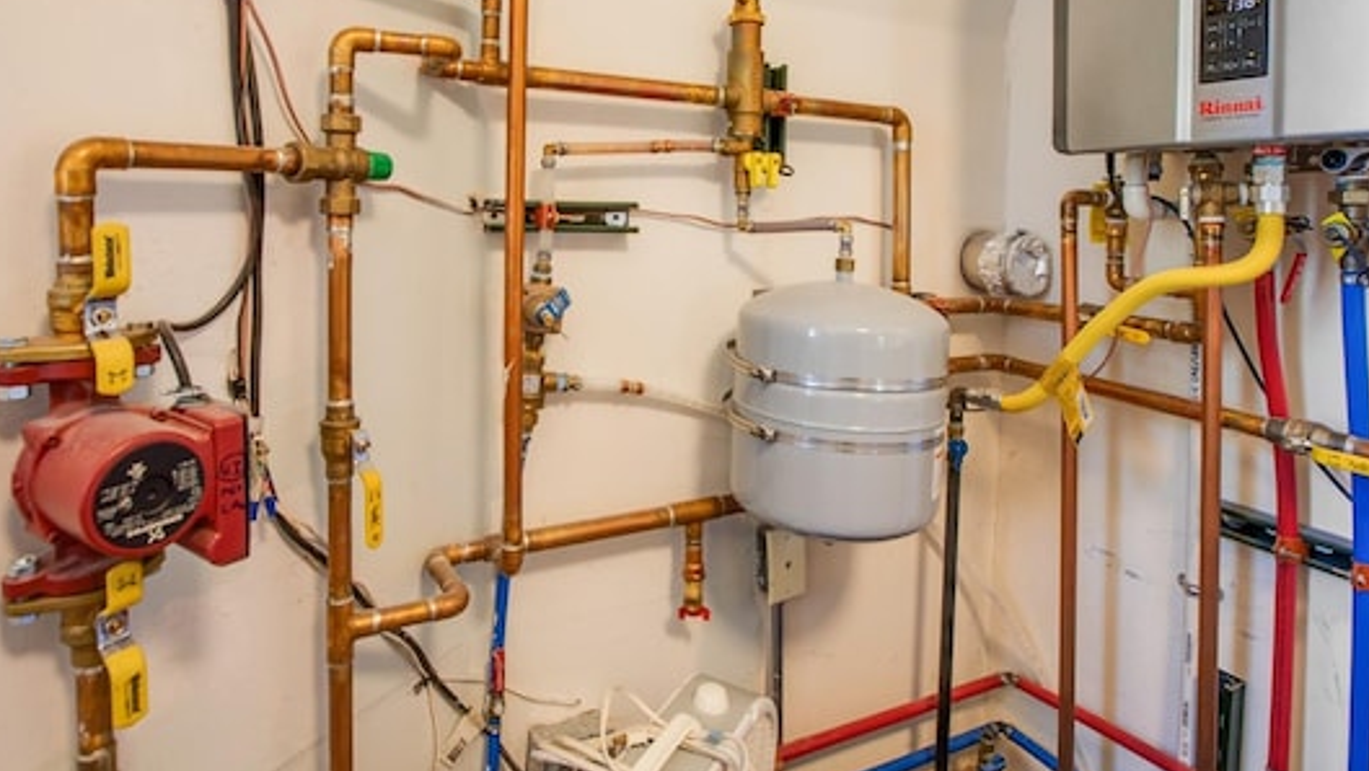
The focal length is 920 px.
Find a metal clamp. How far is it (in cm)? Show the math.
Pixel: (826, 381)
Edges: (728, 363), (943, 386)
Span in the image = √((943 - 728)² + (386 - 363)²) = 216 px
Real span ≈ 26.5 cm
Distance from the camera = focal length × real span / span in the image = 920 × 26.5 / 216 = 112.9 cm
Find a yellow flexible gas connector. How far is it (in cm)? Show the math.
Pixel: (1139, 298)
Edges: (1000, 402), (1284, 223)
Span in the image = √((1284 - 1000)² + (402 - 223)²) = 336 px
Real span ≈ 39.7 cm
Distance from the camera = focal length × real span / span in the image = 920 × 39.7 / 336 = 108.7 cm
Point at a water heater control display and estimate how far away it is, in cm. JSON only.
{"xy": [1233, 32], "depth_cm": 102.1}
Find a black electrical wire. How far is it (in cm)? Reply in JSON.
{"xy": [244, 133], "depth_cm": 93.3}
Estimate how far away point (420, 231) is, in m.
1.10
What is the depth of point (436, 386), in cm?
112.1
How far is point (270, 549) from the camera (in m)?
0.98
